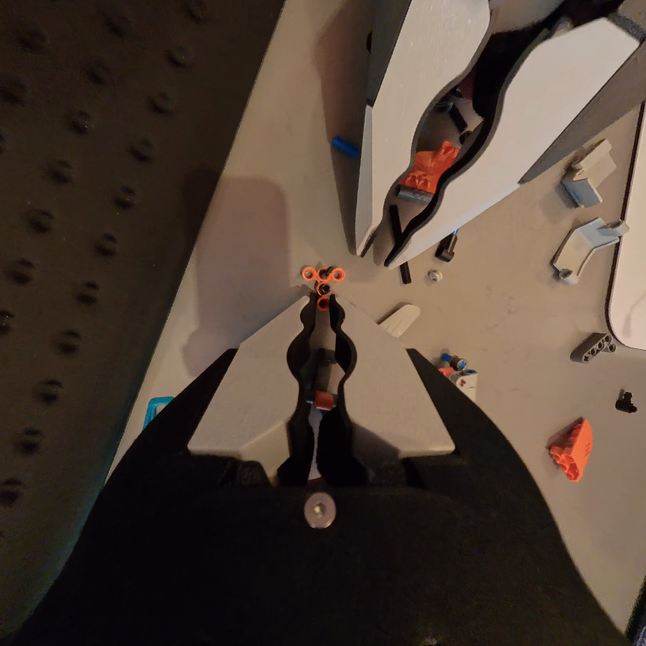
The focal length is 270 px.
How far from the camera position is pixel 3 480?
0.109 metres

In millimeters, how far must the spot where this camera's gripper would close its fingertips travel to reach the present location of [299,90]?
113

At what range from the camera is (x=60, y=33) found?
0.106 m

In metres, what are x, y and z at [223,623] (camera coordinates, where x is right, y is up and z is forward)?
(-0.014, -0.042, 0.038)

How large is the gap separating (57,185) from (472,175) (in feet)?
0.542

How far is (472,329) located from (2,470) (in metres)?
0.246

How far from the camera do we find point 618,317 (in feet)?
0.667

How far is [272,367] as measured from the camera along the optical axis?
8.6 centimetres

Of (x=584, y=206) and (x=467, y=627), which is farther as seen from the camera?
(x=584, y=206)

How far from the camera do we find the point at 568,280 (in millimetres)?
185

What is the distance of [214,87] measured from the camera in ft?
0.400

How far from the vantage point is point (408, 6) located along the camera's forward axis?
0.083 m

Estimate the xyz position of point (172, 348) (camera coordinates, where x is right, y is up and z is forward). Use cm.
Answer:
(-7.8, -1.3, 14.1)

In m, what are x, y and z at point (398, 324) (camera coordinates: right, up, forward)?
(0.045, -0.001, 0.161)

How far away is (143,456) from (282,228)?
12.2 centimetres

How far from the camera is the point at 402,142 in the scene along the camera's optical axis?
0.105 meters

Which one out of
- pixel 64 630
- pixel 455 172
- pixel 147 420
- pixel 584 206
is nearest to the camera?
pixel 64 630

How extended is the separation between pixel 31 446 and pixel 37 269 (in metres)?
0.073

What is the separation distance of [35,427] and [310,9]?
0.243 metres

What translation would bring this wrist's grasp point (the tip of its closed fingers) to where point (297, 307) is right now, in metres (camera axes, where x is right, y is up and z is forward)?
(-0.012, -0.008, -0.035)

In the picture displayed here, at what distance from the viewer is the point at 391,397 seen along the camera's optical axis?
0.252 feet

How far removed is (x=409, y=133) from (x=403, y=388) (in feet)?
0.310

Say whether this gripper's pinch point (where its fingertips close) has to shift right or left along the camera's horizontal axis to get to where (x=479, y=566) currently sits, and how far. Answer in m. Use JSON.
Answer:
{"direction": "right", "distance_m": 0.024}

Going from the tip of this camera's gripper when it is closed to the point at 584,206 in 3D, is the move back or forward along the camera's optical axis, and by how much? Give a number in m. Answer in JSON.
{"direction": "forward", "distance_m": 0.032}

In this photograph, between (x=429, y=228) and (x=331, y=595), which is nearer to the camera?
(x=331, y=595)

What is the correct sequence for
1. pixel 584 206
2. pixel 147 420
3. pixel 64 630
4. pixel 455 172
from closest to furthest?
1. pixel 64 630
2. pixel 455 172
3. pixel 147 420
4. pixel 584 206

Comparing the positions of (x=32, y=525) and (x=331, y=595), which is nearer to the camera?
(x=331, y=595)
